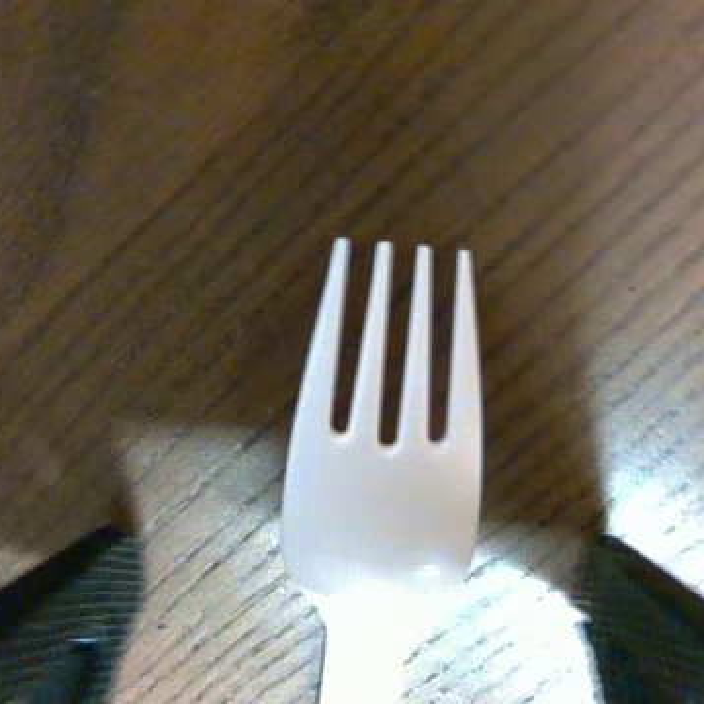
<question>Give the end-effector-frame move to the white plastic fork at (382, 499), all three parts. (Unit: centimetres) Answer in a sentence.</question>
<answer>Move the gripper 0.4 centimeters right, 1.4 centimeters up and 0.1 centimeters forward.</answer>
